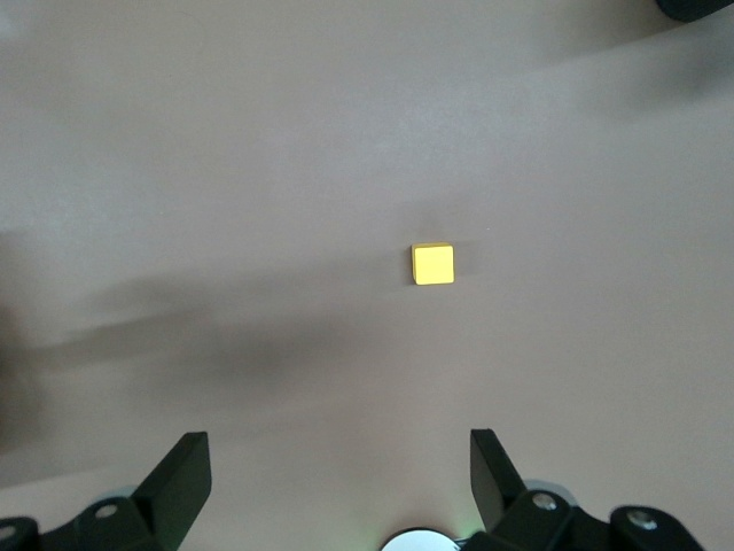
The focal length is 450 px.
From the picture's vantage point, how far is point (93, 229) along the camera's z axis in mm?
630

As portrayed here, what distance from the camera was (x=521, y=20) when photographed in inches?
22.46

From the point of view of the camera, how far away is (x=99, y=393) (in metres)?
0.679

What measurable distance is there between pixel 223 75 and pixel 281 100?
84 millimetres

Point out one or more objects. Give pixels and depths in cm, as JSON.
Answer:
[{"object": "yellow block", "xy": [432, 263], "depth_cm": 58.6}]

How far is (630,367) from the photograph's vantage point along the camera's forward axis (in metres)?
0.662

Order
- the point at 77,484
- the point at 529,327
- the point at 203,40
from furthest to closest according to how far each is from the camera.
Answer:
the point at 77,484, the point at 529,327, the point at 203,40

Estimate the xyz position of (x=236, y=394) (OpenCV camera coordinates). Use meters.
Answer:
(-0.203, 0.179, 0.677)

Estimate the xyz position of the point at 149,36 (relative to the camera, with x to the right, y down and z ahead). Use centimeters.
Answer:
(-29.0, -31.8, 58.0)

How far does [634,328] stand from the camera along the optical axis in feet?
2.131

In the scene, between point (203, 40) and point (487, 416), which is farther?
point (487, 416)

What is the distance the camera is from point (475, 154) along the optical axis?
23.81 inches

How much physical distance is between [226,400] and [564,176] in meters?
0.592

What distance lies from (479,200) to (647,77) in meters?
0.268

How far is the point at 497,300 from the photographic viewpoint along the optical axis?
0.644 meters

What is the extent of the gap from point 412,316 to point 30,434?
0.630 meters

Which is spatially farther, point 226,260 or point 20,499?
point 20,499

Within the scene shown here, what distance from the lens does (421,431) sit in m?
0.686
